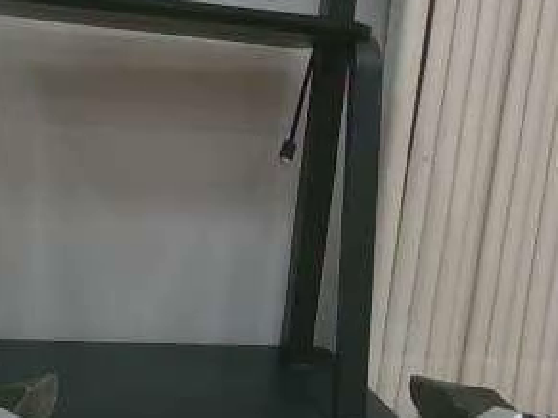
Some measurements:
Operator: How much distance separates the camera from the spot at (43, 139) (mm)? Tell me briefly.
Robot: Seen from the camera, the spot at (43, 139) lies at a depth of 1088 mm.
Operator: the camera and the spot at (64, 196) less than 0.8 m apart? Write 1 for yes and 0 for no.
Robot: 0
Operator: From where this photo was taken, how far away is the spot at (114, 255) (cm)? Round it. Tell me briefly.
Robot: Measured from the camera, the spot at (114, 255) is 114 cm away.
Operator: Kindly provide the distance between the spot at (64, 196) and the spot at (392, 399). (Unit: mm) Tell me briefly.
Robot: The Euclidean distance from the spot at (64, 196) to the spot at (392, 399) measures 569 mm.
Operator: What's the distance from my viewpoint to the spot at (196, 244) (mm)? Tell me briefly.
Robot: From the viewpoint of this photo, the spot at (196, 244) is 1177 mm away.
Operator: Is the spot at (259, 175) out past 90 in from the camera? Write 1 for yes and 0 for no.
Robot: 0
